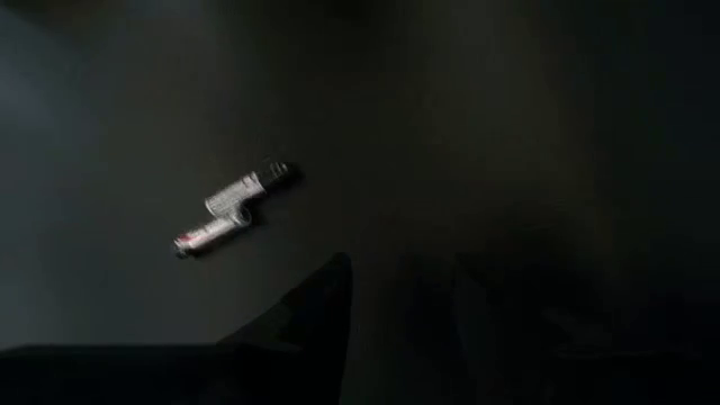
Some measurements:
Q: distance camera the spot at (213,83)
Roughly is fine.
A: Roughly 19 centimeters
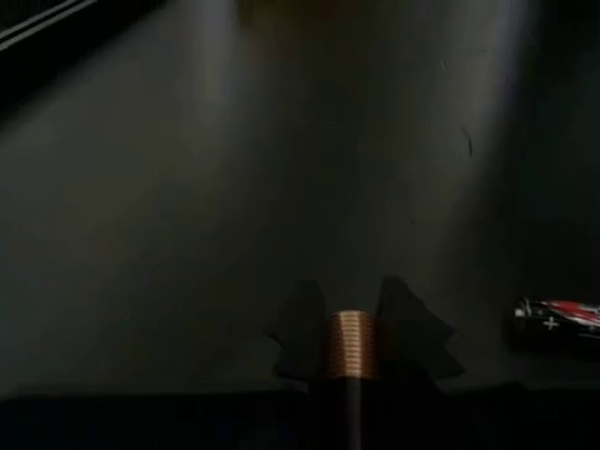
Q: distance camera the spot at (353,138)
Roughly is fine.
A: Roughly 12 centimeters
